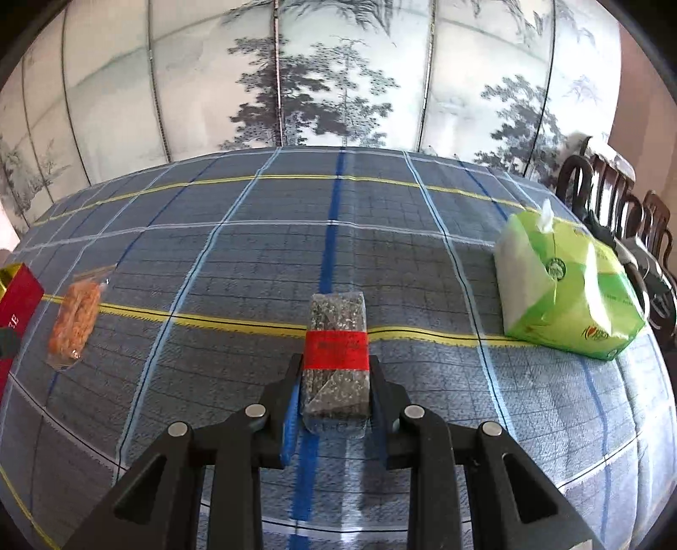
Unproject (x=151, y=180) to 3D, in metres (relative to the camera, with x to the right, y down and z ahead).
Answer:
(-0.314, -0.194, 0.336)

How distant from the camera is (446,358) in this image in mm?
138

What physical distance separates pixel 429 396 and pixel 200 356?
13.0 cm

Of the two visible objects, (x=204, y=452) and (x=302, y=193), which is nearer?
(x=204, y=452)

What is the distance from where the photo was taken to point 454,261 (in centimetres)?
19.5

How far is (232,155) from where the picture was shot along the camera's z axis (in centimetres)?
37.0

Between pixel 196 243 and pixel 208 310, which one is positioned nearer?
pixel 208 310

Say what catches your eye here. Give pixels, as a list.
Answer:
- green tissue pack (562, 292)
- red band (336, 338)

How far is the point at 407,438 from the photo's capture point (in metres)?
0.068

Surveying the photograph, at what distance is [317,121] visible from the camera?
722 millimetres

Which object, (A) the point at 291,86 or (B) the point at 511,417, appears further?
(A) the point at 291,86

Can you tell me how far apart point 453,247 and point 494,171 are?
318 mm

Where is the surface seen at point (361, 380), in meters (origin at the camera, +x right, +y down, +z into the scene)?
(0.011, 0.033, 0.094)

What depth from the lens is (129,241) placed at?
0.216 metres

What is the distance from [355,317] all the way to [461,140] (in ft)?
3.262

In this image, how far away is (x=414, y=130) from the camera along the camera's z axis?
2.523 feet

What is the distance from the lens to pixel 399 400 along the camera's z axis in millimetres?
84

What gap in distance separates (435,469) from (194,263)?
20.8 cm
